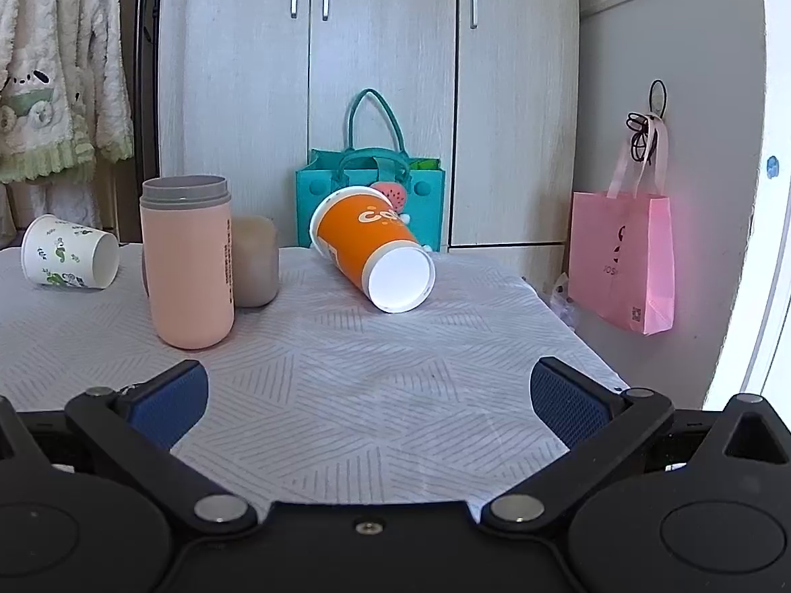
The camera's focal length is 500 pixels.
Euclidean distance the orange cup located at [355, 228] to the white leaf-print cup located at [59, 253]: 10.7 inches.
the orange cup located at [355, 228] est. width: 2.7 inches.
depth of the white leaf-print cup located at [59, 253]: 15.4 inches.
